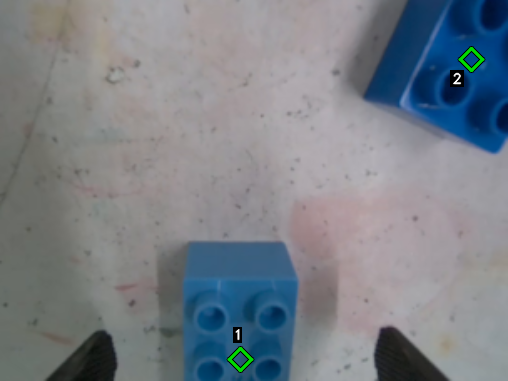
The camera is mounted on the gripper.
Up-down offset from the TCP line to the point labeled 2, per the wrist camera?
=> Offset is 7.6 cm up.
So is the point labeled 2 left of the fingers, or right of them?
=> I'd say right.
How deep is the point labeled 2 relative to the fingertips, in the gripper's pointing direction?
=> 1.6 cm along the approach axis.
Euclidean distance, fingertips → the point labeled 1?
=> It measures 0.4 cm.
